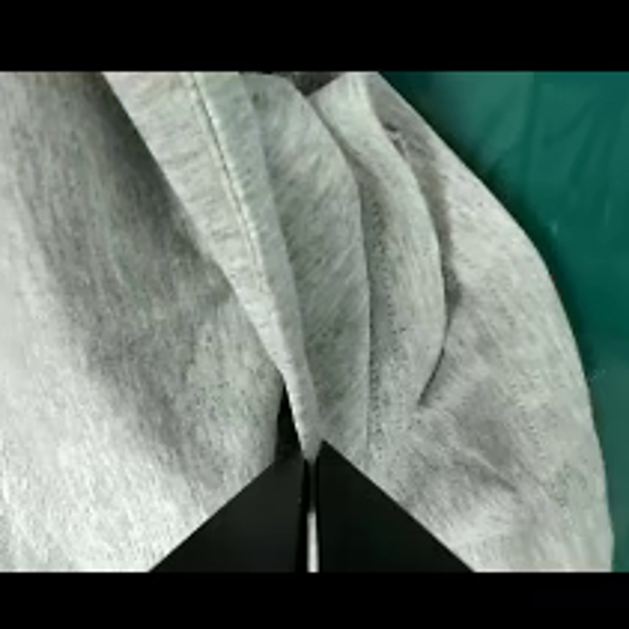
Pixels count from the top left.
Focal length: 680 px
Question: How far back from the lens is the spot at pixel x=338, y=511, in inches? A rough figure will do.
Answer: 5 inches

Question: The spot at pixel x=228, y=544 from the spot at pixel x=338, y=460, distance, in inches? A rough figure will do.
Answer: 2 inches

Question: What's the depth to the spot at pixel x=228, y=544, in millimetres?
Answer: 109 millimetres

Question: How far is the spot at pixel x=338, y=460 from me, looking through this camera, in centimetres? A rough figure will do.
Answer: 15 centimetres

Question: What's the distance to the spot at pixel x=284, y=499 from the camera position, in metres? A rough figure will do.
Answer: 0.13 metres

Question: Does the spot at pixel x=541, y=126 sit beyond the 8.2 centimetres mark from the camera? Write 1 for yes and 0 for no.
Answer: 1

